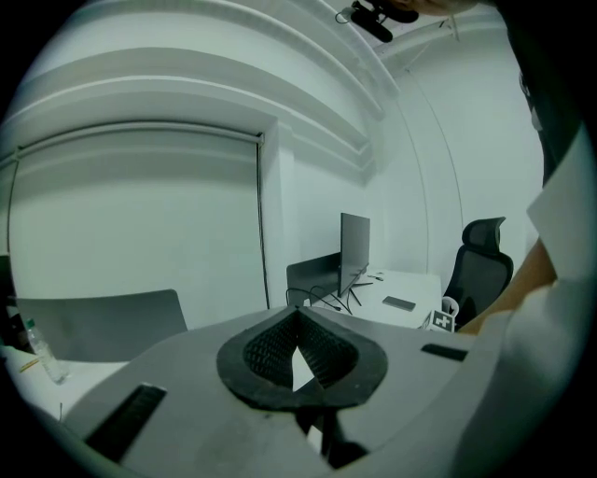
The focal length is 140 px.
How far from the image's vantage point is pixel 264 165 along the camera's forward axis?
0.772 m

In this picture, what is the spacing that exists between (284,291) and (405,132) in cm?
172.3

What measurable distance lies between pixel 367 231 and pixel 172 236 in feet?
3.907

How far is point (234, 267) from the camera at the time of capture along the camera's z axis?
0.724 m

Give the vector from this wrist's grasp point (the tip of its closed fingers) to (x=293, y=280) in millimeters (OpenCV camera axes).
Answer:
(-25, 141, 515)

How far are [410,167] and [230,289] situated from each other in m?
1.704

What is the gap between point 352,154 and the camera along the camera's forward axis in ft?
3.840

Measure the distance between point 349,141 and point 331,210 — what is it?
804 mm

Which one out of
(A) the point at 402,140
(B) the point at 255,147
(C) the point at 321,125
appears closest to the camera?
(B) the point at 255,147

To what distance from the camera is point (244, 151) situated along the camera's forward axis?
0.748 m

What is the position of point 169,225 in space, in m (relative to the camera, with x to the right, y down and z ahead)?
(-0.599, -0.059, 0.525)

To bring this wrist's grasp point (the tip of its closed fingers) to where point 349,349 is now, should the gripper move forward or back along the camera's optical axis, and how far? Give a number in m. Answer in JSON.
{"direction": "back", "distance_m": 0.055}

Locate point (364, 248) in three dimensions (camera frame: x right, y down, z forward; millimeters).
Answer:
(451, 73, 890)

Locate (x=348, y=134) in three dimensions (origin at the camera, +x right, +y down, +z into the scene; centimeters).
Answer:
(47.2, -94.8, 108.0)

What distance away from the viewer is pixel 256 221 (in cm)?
80.3

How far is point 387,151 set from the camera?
3.639 feet

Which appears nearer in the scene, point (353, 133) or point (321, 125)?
point (321, 125)

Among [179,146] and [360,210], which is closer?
[179,146]

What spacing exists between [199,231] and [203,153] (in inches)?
16.70

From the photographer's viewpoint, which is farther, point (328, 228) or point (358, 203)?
point (358, 203)

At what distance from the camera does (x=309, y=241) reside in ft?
2.660

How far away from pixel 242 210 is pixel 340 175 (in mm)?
794

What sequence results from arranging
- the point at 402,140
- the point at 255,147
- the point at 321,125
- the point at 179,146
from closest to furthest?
the point at 179,146, the point at 255,147, the point at 321,125, the point at 402,140

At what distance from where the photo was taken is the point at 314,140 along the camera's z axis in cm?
85.6

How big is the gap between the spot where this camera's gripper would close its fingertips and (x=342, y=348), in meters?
0.054

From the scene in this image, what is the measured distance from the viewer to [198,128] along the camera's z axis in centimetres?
54.4

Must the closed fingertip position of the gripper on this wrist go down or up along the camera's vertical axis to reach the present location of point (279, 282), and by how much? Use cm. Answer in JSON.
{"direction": "down", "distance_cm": 18.4}
